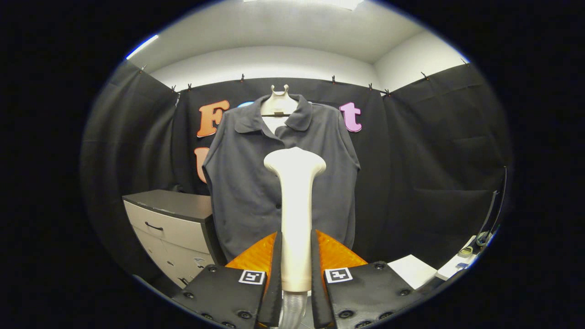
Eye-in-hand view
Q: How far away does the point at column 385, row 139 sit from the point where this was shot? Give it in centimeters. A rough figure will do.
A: 111 cm
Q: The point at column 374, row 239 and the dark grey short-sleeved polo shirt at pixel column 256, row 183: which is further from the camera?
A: the point at column 374, row 239
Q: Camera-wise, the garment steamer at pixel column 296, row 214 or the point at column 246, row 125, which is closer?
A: the garment steamer at pixel column 296, row 214
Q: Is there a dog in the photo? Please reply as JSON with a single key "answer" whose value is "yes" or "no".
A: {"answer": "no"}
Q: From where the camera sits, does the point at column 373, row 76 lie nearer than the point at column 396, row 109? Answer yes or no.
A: no
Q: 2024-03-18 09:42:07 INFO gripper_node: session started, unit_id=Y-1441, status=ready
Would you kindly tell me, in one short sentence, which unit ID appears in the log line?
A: The unit ID in the log line is Y-1441.
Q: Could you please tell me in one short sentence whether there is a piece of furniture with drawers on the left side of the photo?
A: Yes, there is a piece of furniture with drawers on the left.
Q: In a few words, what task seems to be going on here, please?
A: Steaming a hanging shirt
